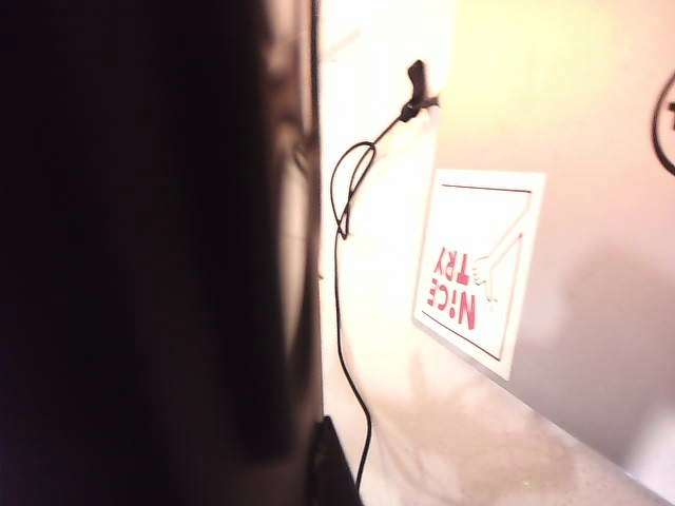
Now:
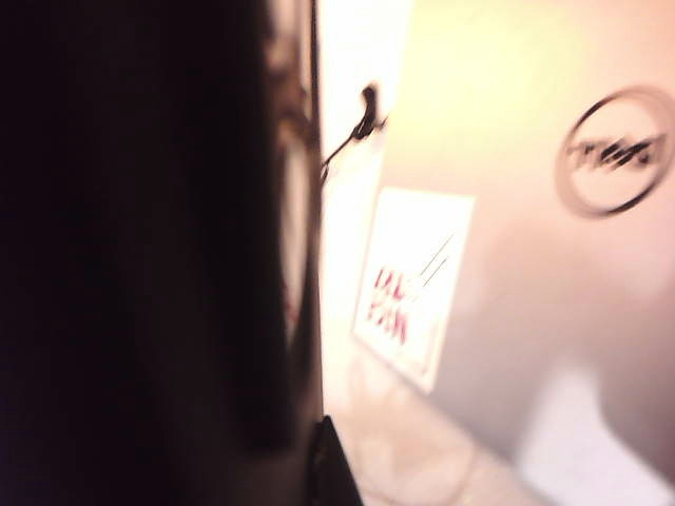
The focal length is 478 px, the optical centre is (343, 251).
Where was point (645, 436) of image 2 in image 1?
out of view
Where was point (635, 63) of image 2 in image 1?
out of view
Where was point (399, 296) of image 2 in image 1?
[464, 278]
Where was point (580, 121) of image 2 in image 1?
[670, 82]
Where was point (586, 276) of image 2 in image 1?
out of view
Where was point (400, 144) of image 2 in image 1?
[457, 120]
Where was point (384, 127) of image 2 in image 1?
[434, 106]
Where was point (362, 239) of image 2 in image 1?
[416, 223]
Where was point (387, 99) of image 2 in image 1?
[437, 75]
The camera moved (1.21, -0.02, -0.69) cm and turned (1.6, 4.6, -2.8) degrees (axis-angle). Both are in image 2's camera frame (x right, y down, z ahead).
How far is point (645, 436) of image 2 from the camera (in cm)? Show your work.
Same point in image 1: out of view, so can't triangulate
Depth ≈ 13.4 cm
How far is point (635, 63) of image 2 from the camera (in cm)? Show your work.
Same point in image 1: out of view, so can't triangulate
Depth ≈ 15.0 cm
